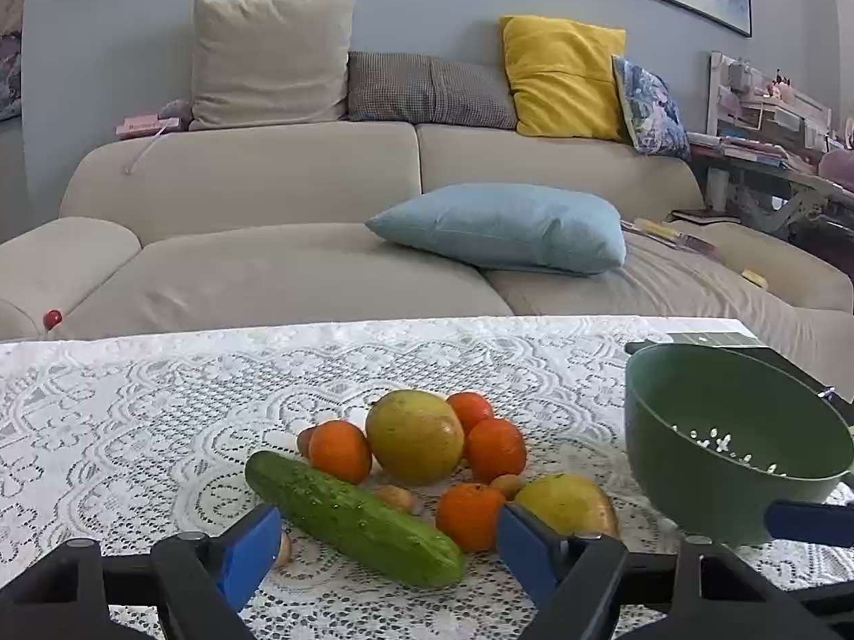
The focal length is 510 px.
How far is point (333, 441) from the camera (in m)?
0.330
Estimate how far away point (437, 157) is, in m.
1.262
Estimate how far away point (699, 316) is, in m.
0.769
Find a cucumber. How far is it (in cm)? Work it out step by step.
Position in the image: (351, 525)
Opposite edges: (337, 551), (369, 492)
Size in pixels = sqrt((369 - 337)^2 + (551 - 492)^2) = 67 px
Actual size ≈ 3.8 cm
Distance = focal length * actual size / size in pixels = 510 * 3.8 / 67 = 28.9 cm
